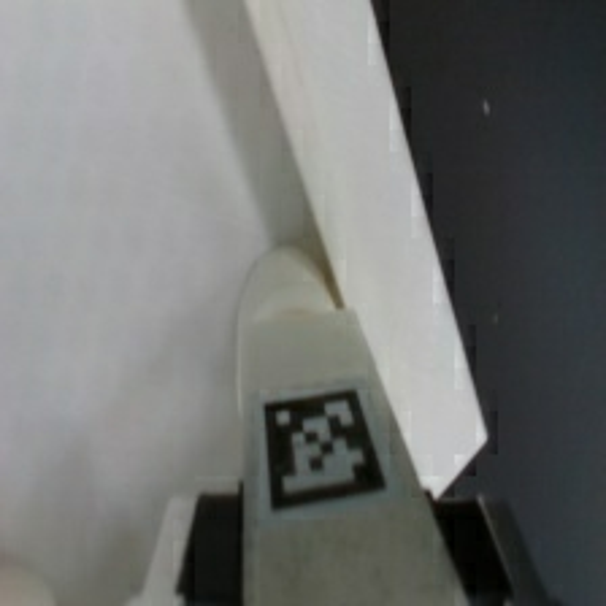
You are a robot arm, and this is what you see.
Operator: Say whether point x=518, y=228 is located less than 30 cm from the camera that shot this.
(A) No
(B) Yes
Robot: B
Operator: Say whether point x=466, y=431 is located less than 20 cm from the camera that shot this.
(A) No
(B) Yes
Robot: B
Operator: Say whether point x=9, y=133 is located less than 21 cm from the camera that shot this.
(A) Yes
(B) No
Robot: A
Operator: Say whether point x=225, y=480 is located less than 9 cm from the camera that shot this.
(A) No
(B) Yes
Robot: A
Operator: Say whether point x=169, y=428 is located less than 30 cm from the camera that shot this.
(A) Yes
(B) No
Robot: A
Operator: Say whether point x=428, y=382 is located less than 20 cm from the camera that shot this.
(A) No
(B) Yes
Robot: B
